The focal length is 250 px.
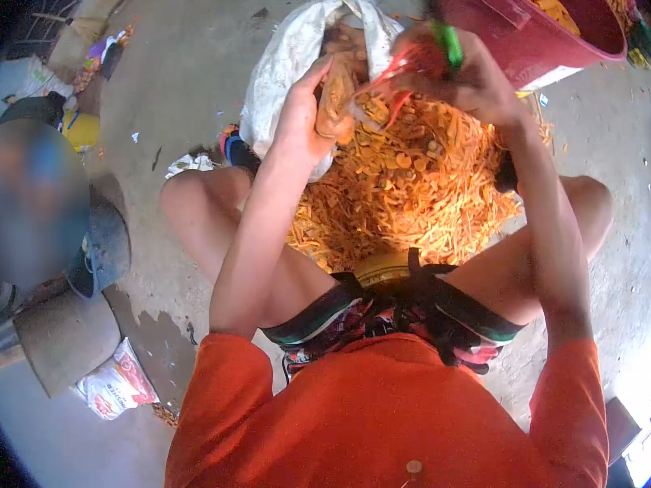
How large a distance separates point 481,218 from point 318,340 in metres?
0.60

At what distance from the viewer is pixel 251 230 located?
0.902 feet

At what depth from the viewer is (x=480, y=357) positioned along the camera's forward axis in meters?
0.34

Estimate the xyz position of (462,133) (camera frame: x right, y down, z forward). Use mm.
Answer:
(281, -232, 432)

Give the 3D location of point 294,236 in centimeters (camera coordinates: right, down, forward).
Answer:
(-9.8, -2.4, 79.8)

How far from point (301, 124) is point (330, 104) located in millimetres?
40

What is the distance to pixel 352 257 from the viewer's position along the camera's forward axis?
75.2 centimetres

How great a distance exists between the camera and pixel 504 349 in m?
0.75

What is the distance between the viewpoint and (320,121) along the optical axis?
0.814 feet

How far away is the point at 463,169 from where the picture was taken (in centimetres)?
48.5

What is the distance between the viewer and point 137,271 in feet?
3.50

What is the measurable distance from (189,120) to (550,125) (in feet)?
4.69

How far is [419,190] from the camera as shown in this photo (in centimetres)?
53.1

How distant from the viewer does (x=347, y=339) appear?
39.3cm

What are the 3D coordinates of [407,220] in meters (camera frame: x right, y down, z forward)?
(0.197, -0.058, 0.584)
